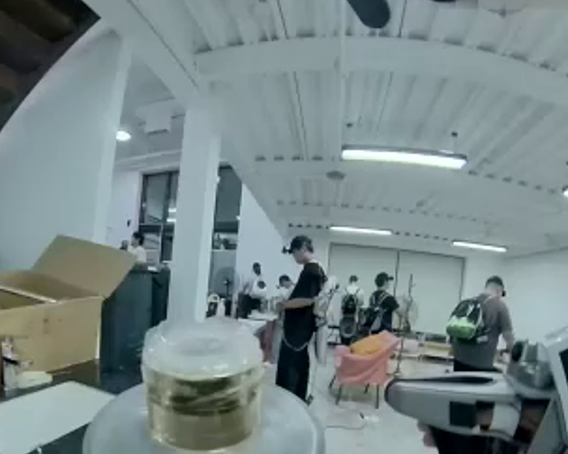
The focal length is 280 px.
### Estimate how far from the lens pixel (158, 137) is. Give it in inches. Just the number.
280.5

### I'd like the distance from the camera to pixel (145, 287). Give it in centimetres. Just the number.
178.2

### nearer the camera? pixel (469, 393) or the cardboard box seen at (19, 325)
pixel (469, 393)

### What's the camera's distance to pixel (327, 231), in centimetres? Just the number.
638.3

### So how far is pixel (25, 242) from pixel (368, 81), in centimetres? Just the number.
278.1

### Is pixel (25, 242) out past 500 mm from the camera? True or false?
true

